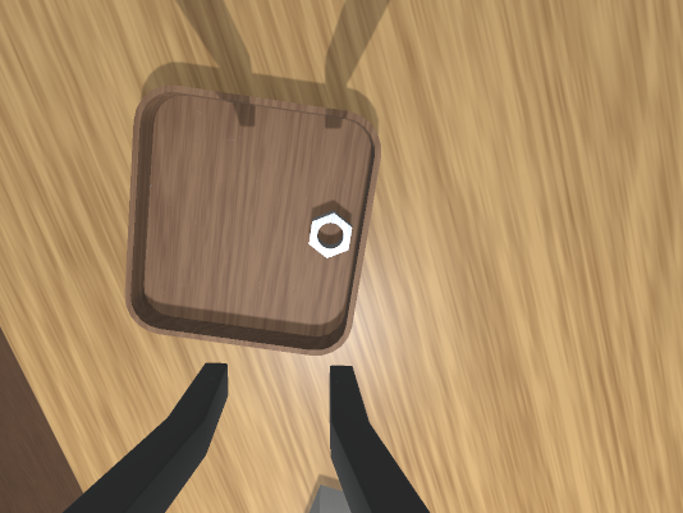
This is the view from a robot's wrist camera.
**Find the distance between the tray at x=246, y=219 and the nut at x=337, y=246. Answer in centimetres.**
About 4.7 cm

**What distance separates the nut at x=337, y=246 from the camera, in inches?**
About 9.1 in

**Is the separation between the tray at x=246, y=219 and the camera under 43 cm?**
Yes

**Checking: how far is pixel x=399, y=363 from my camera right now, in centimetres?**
About 26.0 cm

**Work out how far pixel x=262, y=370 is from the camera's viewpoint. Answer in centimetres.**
About 25.9 cm

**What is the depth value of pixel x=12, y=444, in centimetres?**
About 102.2 cm

